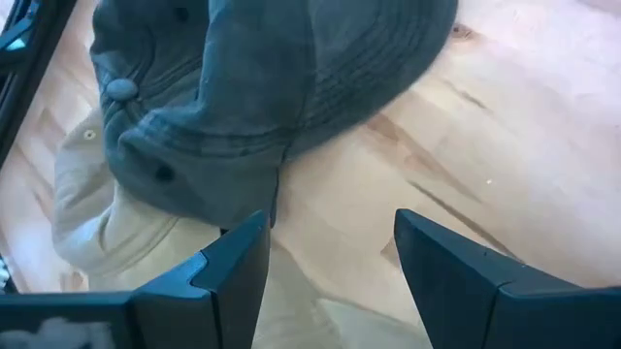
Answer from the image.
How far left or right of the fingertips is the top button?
Left 154 mm.
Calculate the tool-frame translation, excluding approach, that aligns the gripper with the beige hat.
Left 183 mm; down 99 mm.
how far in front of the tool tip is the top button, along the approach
About 149 mm.
